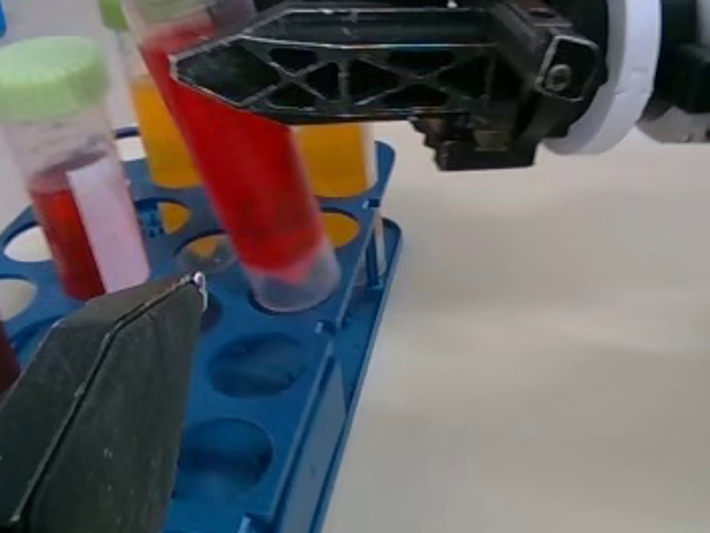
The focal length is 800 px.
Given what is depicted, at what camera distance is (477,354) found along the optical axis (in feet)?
0.93

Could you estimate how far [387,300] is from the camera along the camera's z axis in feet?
1.03

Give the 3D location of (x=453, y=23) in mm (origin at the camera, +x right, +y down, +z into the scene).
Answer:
(22, -55, 177)

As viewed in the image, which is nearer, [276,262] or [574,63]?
[574,63]

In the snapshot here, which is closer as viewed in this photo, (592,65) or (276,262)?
(592,65)

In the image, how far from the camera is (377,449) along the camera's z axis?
0.25 m

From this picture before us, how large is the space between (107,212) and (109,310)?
6.43 inches

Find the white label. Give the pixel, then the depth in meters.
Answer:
(109, 226), 0.240 meters

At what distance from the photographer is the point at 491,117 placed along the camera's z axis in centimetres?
19.1

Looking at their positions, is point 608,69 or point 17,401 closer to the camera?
point 17,401

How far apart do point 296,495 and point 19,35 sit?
0.54 meters

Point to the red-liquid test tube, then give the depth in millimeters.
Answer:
(69, 161), 224 millimeters

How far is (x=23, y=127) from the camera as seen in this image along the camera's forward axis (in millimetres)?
218

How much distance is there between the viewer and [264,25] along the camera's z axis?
17.6 centimetres

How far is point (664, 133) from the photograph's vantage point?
22.6 centimetres

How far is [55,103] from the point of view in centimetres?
21.1

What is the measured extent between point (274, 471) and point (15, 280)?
0.13 m

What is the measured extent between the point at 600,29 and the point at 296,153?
8.5cm

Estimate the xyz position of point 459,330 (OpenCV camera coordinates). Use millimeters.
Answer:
(39, 24, 296)

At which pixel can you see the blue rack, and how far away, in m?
(290, 443), 0.200 m
